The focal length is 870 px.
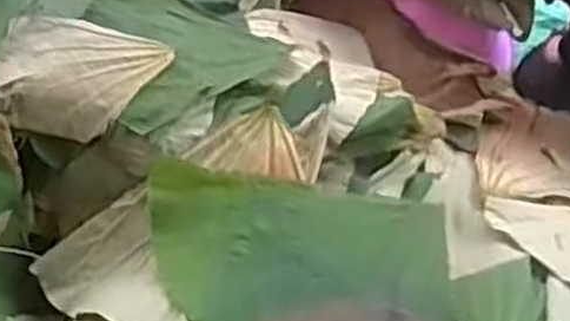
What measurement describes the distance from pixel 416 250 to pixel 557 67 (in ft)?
2.09

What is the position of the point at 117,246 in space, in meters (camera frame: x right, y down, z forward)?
(-0.212, 0.109, 1.090)

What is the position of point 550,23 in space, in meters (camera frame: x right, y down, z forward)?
(0.472, -0.249, 1.689)

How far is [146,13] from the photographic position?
121.9cm

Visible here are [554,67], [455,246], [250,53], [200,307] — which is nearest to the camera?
[200,307]

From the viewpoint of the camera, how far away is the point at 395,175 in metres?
1.14

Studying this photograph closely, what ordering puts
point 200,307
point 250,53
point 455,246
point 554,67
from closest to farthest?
point 200,307 → point 455,246 → point 250,53 → point 554,67

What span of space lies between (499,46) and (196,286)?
84.2cm

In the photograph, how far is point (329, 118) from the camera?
1.12 meters

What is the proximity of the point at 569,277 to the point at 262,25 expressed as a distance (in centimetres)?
52.4

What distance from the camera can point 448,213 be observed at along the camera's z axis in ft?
3.64

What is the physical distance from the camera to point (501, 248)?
1066 mm

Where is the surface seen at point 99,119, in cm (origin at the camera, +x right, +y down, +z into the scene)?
(-24.1, -5.3, 111.4)

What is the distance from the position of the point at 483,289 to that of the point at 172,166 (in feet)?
1.26

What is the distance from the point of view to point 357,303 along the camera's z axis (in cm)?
102.3

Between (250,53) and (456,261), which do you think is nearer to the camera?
(456,261)

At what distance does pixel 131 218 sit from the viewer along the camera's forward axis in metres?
1.11

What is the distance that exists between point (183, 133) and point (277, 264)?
0.22 metres

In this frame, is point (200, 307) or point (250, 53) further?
point (250, 53)

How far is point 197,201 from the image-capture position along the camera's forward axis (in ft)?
3.46

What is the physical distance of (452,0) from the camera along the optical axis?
4.351 feet

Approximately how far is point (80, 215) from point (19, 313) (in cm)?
15.6

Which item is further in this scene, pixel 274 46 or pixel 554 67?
pixel 554 67
